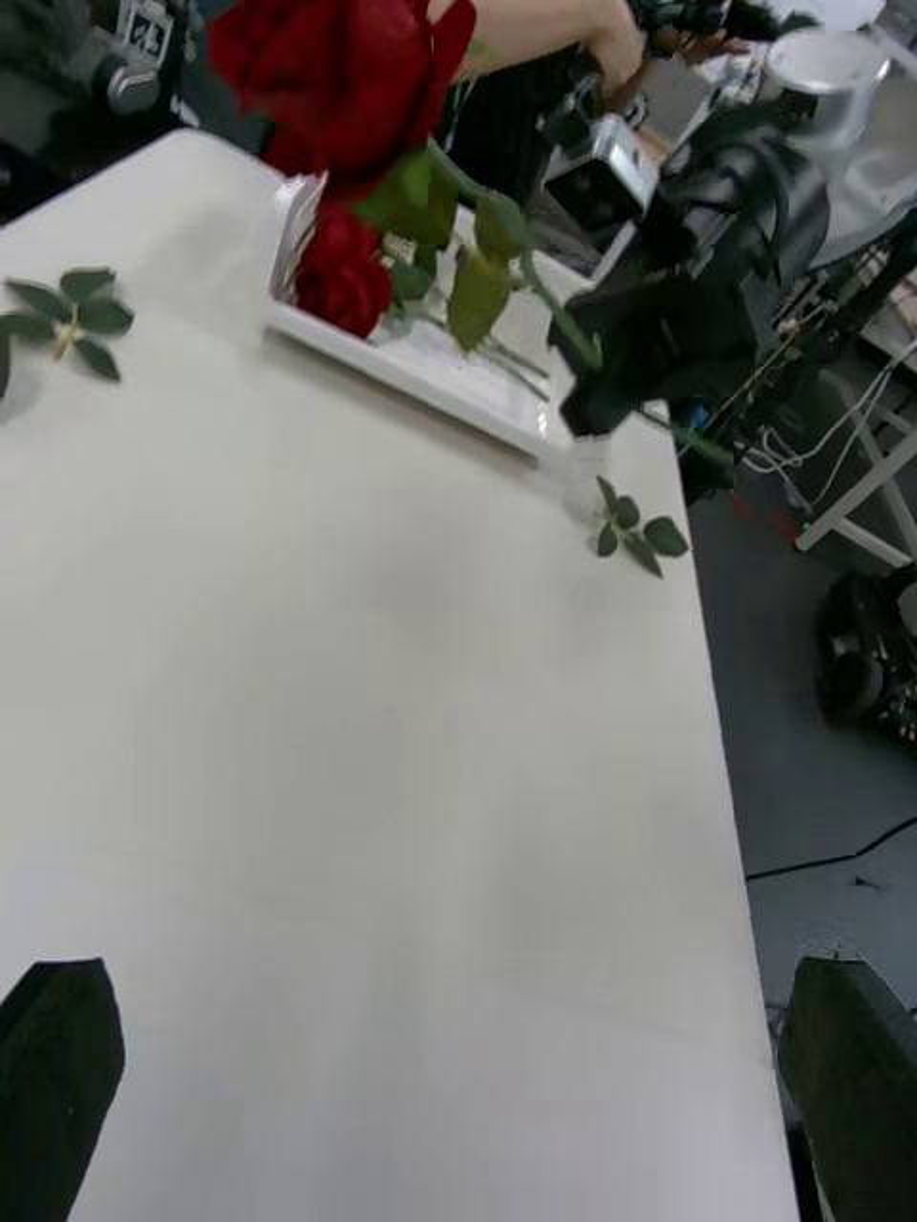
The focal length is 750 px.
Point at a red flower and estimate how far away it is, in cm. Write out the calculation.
Pixel: (342, 273)
Edge pixels: (304, 254), (391, 285)
Size in the image = √((391 - 304)² + (285 - 254)²) = 92 px
True size ≈ 8.8 cm
Distance from the camera = focal length · true size / size in the image = 750 · 8.8 / 92 = 71.7 cm
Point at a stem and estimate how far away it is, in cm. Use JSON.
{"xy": [591, 354], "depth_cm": 37.6}
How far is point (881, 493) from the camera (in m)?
3.253
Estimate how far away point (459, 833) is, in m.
0.467
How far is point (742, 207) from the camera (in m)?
0.374
